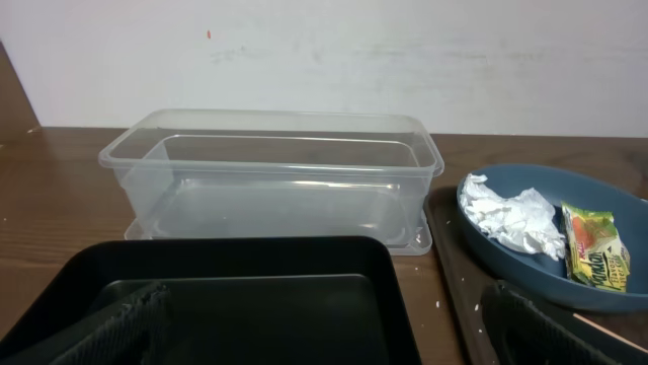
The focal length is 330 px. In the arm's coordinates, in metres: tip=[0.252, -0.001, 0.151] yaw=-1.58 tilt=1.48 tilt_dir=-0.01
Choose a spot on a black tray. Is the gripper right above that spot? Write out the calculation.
Black tray: pixel (287, 300)
Spot straight below the gripper: below the image
Gap right in the image ≈ -0.029 m
Gap up in the image ≈ 0.132 m
Image right, in the arm's axes = (cos(yaw), sin(yaw)) = (cos(-1.58), sin(-1.58)) = (-0.009, -1.000)
Image up, in the arm's axes = (-sin(yaw), cos(yaw)) = (1.000, -0.009)
Move = gap right × image right + gap up × image up = -0.029 × (-0.009, -1.000) + 0.132 × (1.000, -0.009) = (0.132, 0.028) m
Target = tip + move = (0.252, -0.001) + (0.132, 0.028) = (0.384, 0.027) m
Distance to move = √(0.132² + 0.028²) = 0.135 m
Lined up (within 0.02 m)? 0.135 ≥ 0.02, so no
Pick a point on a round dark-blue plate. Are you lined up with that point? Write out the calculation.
Round dark-blue plate: pixel (537, 273)
Spot straight below the gripper: below the image
Gap right in the image ≈ 0.182 m
Gap up in the image ≈ 0.133 m
Image right, in the arm's axes = (cos(yaw), sin(yaw)) = (cos(-1.58), sin(-1.58)) = (-0.009, -1.000)
Image up, in the arm's axes = (-sin(yaw), cos(yaw)) = (1.000, -0.009)
Move = gap right × image right + gap up × image up = 0.182 × (-0.009, -1.000) + 0.133 × (1.000, -0.009) = (0.131, -0.183) m
Target = tip + move = (0.252, -0.001) + (0.131, -0.183) = (0.383, -0.184) m
Distance to move = √(0.131² + (-0.183)²) = 0.225 m
Lined up (within 0.02 m)? 0.225 ≥ 0.02, so no
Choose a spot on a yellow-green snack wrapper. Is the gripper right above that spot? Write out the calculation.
Yellow-green snack wrapper: pixel (597, 260)
Spot straight below the gripper: below the image
Gap right in the image ≈ 0.266 m
Gap up in the image ≈ 0.167 m
Image right, in the arm's axes = (cos(yaw), sin(yaw)) = (cos(-1.58), sin(-1.58)) = (-0.009, -1.000)
Image up, in the arm's axes = (-sin(yaw), cos(yaw)) = (1.000, -0.009)
Move = gap right × image right + gap up × image up = 0.266 × (-0.009, -1.000) + 0.167 × (1.000, -0.009) = (0.165, -0.268) m
Target = tip + move = (0.252, -0.001) + (0.165, -0.268) = (0.417, -0.269) m
Distance to move = √(0.165² + (-0.268)²) = 0.315 m
Lined up (within 0.02 m)? 0.315 ≥ 0.02, so no
